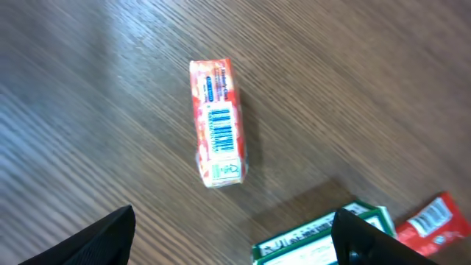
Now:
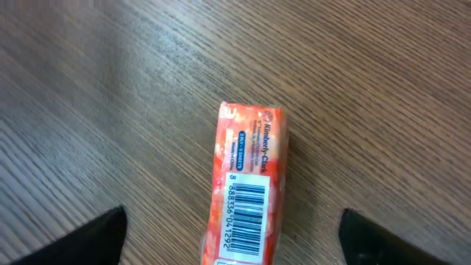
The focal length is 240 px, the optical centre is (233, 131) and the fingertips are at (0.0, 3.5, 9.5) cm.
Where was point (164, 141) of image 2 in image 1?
[144, 93]
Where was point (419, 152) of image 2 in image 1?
[324, 106]
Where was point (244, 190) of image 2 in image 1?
[217, 113]
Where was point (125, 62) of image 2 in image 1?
[110, 27]
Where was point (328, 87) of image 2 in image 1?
[268, 59]
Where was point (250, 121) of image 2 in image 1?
[211, 69]
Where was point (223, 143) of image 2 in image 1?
[197, 87]
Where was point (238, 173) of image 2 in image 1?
[211, 103]
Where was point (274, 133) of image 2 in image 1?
[228, 74]
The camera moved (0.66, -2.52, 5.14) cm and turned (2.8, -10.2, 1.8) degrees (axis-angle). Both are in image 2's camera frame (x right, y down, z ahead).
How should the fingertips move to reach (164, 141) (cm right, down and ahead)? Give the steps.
Match in image 1: (144, 93)
Lens distortion: small
Corrected for the turn = (144, 93) rotated by (-2.8, 10.2, -1.8) degrees = (190, 108)
Shift in y = 108 - 141 = -33 px
Pixels from centre = 108 - 131 = -23 px
Depth = (focal length * move down - pixels from centre * move ahead) / shift = (240 * (-2.52) - (-23) * 5.14) / (-33) = (-604.8 - (-118.22)) / (-33) = -486.58 / (-33) = 14.7 cm
Right of the camera = (x - centre x) * depth / focal length = (164 - 233) * 14.7 / 240 = -4.2 cm
Down from the camera = (y - centre y) * depth / focal length = (141 - 131) * 14.7 / 240 = 0.6 cm
From the fingertips = (right, down, depth) - fingertips = (-4.2, 0.6, 14.7) - (0.0, 3.5, 9.5) = (-4.2, -2.9, 5.2) cm
If I closed now, would that point be between the fingertips? no
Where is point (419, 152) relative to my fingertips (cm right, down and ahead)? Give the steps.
Match in image 1: (324, 106)
Lens distortion: small
Corrected for the turn = (324, 106) rotated by (-2.8, 10.2, -1.8) degrees = (376, 112)
Shift in x = 376 - 419 = -43 px
Pixels from centre = 376 - 233 = 143 px
Depth = (focal length * move right - pixels from centre * move ahead) / shift = (240 * 0.66 - 143 * 5.14) / (-43) = (158.4 - 735.02) / (-43) = -576.62 / (-43) = 13.4 cm
Right of the camera = (x - centre x) * depth / focal length = (419 - 233) * 13.4 / 240 = 10.4 cm
Down from the camera = (y - centre y) * depth / focal length = (152 - 131) * 13.4 / 240 = 1.2 cm
From the fingertips = (right, down, depth) - fingertips = (10.4, 1.2, 13.4) - (0.0, 3.5, 9.5) = (10.4, -2.3, 3.9) cm
If I closed now, would that point be between the fingertips? no
